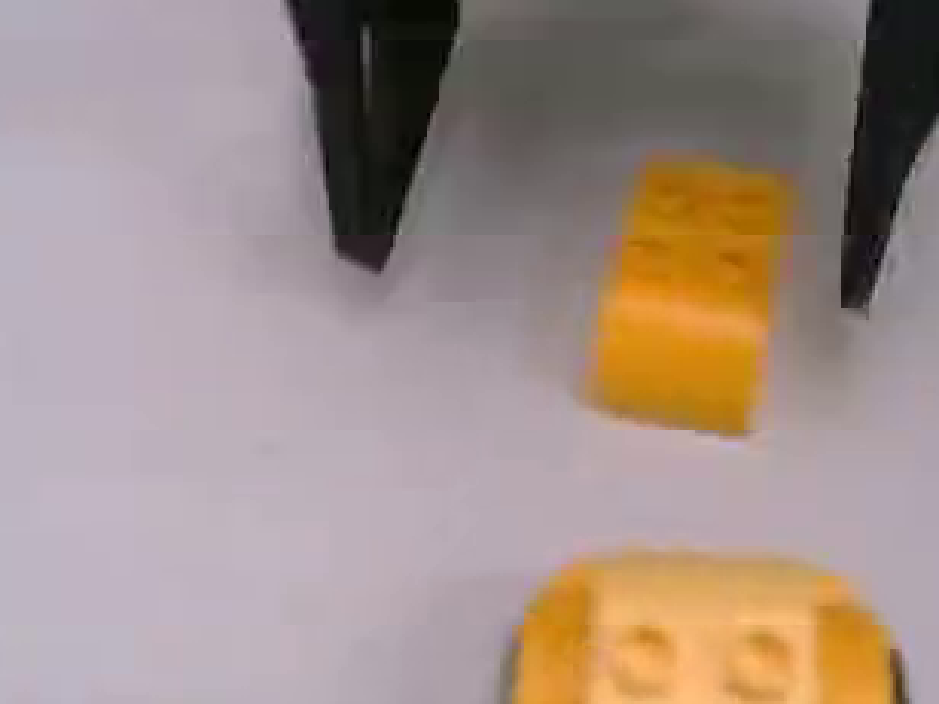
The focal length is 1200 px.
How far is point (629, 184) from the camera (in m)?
0.27
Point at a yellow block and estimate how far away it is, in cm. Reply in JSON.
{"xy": [684, 303], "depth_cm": 22.6}
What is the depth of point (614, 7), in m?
0.31
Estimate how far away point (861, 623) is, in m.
0.18
